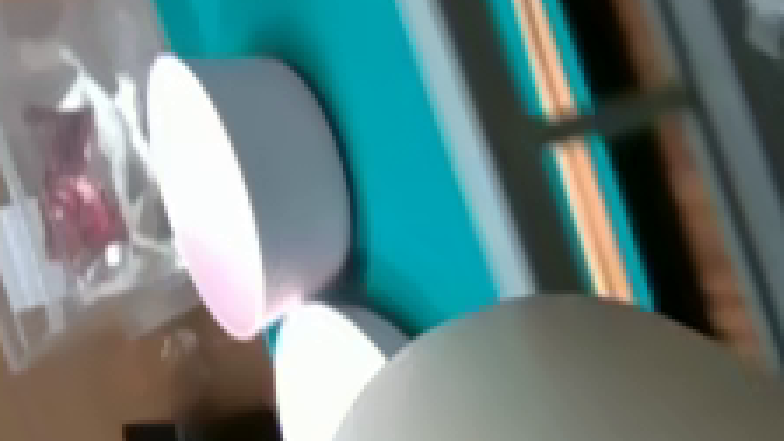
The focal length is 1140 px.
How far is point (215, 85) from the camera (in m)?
0.426
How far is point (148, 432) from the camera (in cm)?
87.6
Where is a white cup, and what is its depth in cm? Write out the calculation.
Position in the image: (250, 162)
Edges: (222, 60), (284, 312)
Size in pixels = sqrt((284 - 222)**2 + (312 - 60)**2) = 260 px
Real size ~ 10.0 cm
Depth = focal length * real size / size in pixels = 1140 * 10.0 / 260 = 43.8 cm
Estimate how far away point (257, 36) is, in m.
0.489
